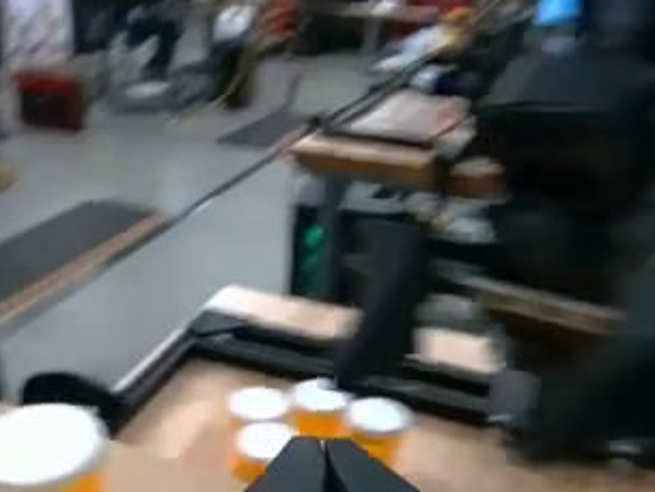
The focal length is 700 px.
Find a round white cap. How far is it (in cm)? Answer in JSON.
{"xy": [257, 406], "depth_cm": 54.3}
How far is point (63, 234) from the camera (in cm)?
324.0
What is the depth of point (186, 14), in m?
4.910
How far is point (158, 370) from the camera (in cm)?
67.6
